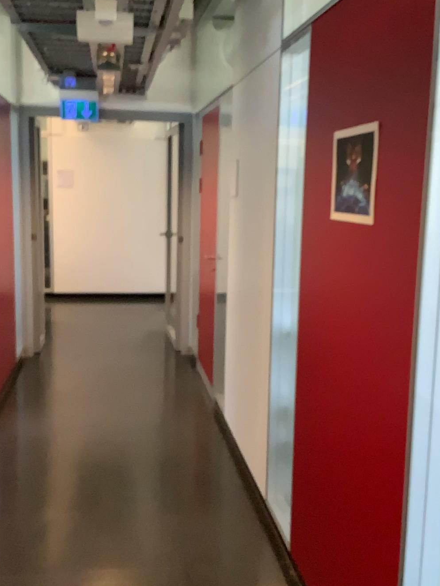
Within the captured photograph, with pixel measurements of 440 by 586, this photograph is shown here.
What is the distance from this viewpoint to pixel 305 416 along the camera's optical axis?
263 cm

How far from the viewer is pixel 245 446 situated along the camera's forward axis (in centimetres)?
356

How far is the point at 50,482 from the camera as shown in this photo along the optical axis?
3699 millimetres

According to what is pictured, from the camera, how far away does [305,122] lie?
2.64 m

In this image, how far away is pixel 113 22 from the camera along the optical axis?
10.6 feet

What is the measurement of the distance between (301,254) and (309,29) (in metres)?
0.91

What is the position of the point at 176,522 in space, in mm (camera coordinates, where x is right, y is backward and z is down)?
(-204, -3326, 1073)

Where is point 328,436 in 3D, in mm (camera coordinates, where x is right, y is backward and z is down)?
(365, -2395, 482)

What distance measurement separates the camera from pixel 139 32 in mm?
3501

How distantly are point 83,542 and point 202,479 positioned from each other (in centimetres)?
88

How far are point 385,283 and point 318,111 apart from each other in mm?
802

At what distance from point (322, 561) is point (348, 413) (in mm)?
568

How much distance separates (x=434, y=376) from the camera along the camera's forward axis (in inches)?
68.9

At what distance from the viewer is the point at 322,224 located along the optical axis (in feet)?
7.93

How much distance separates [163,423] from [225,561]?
1.78 metres

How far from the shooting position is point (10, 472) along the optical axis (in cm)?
380

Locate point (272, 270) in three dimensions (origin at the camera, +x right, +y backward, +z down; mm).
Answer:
(236, -3214, -100)
